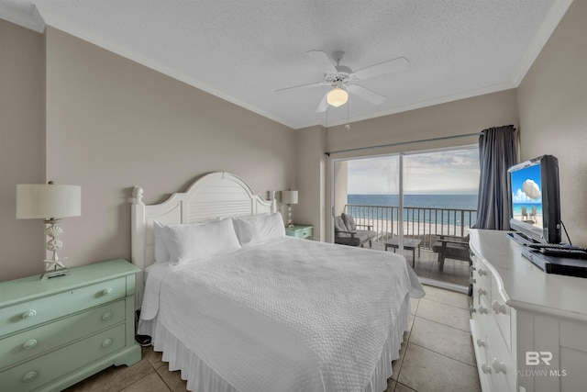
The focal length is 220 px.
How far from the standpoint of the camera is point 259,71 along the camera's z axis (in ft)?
7.95

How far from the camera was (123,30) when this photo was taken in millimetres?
1859

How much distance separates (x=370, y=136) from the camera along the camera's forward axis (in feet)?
12.3

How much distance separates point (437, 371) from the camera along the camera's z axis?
5.59 feet

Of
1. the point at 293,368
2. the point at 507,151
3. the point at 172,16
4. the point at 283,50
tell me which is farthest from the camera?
the point at 507,151

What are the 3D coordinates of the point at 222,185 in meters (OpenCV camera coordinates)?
(-0.94, -0.13, 2.94)

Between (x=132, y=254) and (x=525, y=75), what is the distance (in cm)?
438

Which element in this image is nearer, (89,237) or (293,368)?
(293,368)

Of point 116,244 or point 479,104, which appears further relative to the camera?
point 479,104

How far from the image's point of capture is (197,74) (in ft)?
8.27

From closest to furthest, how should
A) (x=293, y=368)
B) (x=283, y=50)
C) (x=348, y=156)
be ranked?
(x=293, y=368) < (x=283, y=50) < (x=348, y=156)

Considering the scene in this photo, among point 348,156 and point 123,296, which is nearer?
point 123,296

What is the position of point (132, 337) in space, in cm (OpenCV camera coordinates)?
(-128, 112, 177)

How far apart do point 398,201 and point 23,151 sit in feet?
13.7

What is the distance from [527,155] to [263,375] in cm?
321

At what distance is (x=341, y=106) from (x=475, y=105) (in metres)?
1.72

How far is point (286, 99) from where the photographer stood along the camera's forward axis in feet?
10.3

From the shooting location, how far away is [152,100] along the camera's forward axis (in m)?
2.33

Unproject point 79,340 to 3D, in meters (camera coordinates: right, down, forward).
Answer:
(-1.46, 0.98, 1.52)

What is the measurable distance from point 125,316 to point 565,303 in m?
2.50

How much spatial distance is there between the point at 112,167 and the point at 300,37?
2030 mm

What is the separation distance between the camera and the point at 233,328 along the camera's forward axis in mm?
1231

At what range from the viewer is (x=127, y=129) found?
2135 mm
